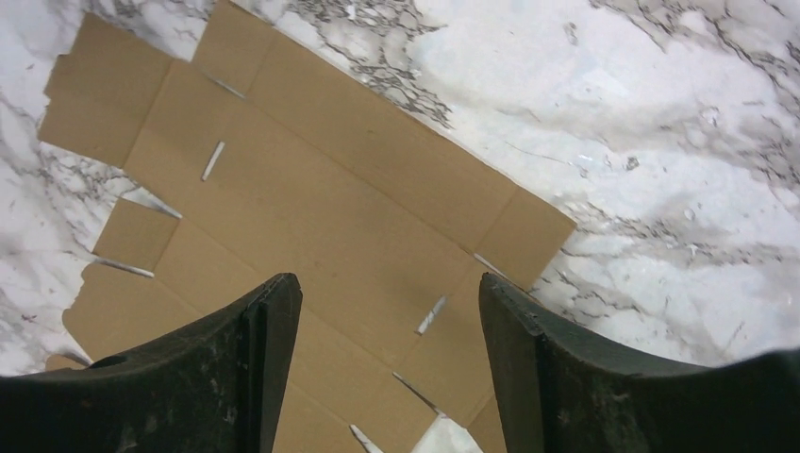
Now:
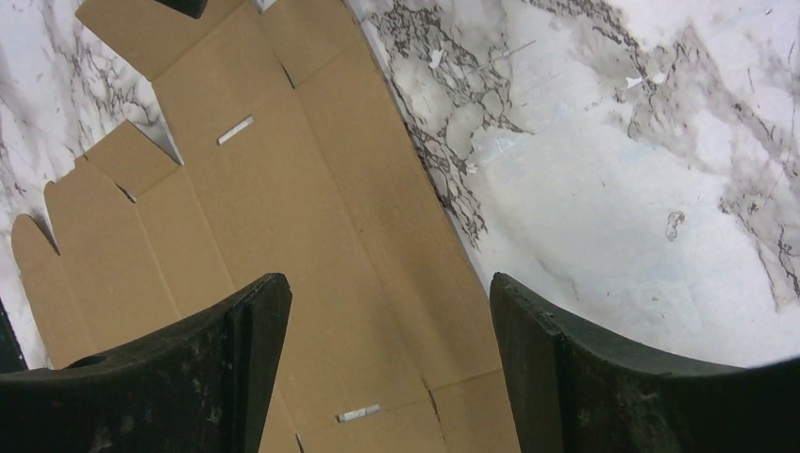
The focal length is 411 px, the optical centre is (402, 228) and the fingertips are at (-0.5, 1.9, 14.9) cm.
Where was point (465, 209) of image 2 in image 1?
[427, 104]
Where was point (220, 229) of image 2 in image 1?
[238, 248]
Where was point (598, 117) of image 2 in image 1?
out of view
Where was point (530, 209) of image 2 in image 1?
[472, 76]
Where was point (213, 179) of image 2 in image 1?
[213, 211]
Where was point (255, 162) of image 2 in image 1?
[242, 176]
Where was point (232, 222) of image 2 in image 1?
[246, 235]
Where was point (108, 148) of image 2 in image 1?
[112, 233]
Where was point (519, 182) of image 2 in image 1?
[455, 64]
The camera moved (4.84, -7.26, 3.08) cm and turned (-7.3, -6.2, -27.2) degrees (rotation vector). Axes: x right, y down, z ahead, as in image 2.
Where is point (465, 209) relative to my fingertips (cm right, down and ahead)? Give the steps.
Match in image 1: (427, 104)
Lens distortion: small
Without the rotation = (427, 104) rotated by (7.3, 6.2, 27.2) degrees = (543, 81)
Disparity in y = 81 - 209 = -128 px
Pixels from centre = 81 - 228 = -147 px
Depth = (focal length * move down - pixels from centre * move ahead) / disparity = (411 * (-7.26) - (-147) * 3.08) / (-128) = (-2983.86 - (-452.76)) / (-128) = -2531.1 / (-128) = 19.8 cm
Right of the camera = (x - centre x) * depth / focal length = (465 - 402) * 19.8 / 411 = 3.0 cm
Down from the camera = (y - centre y) * depth / focal length = (209 - 228) * 19.8 / 411 = -0.9 cm
Offset = (right, down, depth) - fingertips = (3.0, -0.9, 19.8) - (-0.5, 1.9, 14.9) = (3.5, -2.8, 4.9) cm
Would closing now pinch that exact spot? no
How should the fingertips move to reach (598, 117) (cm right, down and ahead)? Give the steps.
Match in image 1: out of view, so can't triangulate
Depth by eye ≈ 17.4 cm
Right of the camera = (x - centre x) * depth / focal length = (598 - 402) * 17.4 / 411 = 8.3 cm
Down from the camera = (y - centre y) * depth / focal length = (117 - 228) * 17.4 / 411 = -4.7 cm
Offset = (right, down, depth) - fingertips = (8.3, -4.7, 17.4) - (-0.5, 1.9, 14.9) = (8.8, -6.6, 2.5) cm
Would closing now pinch that exact spot? no
